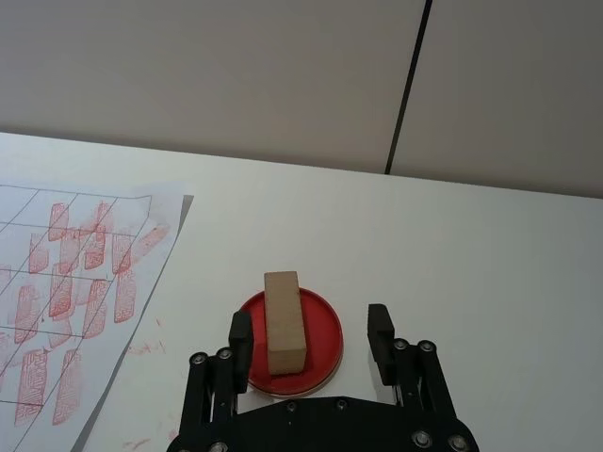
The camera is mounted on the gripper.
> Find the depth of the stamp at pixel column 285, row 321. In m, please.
0.199 meters
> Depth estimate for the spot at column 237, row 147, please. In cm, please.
34.9 centimeters
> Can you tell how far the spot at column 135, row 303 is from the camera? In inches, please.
9.5 inches
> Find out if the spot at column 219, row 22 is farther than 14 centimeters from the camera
Yes
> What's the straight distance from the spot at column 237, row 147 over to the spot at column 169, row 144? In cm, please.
6.7 centimeters
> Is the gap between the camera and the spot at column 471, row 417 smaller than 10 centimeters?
No
